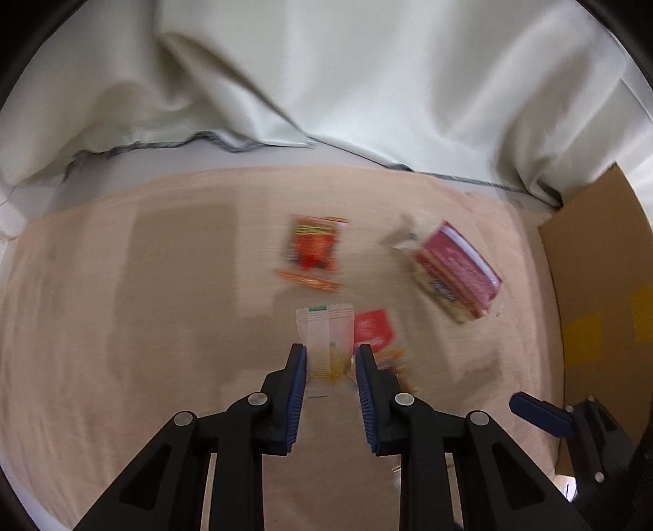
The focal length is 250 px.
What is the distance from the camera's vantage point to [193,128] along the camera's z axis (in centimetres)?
20.4

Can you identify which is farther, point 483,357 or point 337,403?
point 483,357

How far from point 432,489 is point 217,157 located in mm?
284

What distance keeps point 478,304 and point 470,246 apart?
0.146 ft

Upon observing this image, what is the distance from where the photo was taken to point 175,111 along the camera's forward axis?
6.92 inches

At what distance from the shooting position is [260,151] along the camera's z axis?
22.4 centimetres

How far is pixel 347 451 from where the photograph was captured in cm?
13.7

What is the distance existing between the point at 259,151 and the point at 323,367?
0.217 meters

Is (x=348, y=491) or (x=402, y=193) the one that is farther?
(x=402, y=193)

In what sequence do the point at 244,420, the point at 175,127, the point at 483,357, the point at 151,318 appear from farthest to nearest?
the point at 175,127 → the point at 483,357 → the point at 151,318 → the point at 244,420

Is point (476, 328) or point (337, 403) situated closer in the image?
point (337, 403)

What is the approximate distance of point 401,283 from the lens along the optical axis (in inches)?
7.40

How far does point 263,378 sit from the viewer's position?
147 millimetres

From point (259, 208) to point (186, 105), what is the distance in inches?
5.84

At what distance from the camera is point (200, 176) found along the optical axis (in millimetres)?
199

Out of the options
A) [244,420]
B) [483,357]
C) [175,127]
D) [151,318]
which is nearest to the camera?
[244,420]

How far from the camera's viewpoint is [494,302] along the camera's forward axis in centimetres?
19.8

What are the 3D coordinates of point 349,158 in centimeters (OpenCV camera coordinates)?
(1.9, -13.0, 23.9)

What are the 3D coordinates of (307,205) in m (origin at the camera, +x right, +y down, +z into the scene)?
(-0.020, -0.066, 0.202)

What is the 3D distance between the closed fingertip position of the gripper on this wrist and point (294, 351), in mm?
27

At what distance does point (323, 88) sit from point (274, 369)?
246 mm

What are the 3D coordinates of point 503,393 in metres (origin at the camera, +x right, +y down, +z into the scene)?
(0.150, 0.095, 0.166)

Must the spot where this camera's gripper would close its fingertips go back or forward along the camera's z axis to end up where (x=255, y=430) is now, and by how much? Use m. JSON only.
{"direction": "back", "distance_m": 0.066}

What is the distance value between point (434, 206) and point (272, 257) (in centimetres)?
16.3

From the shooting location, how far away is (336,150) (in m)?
0.240

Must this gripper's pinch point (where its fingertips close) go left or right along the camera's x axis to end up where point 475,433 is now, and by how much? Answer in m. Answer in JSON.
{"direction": "right", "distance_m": 0.042}

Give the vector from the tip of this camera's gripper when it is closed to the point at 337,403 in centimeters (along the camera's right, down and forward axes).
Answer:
(0.4, 4.1, 1.8)
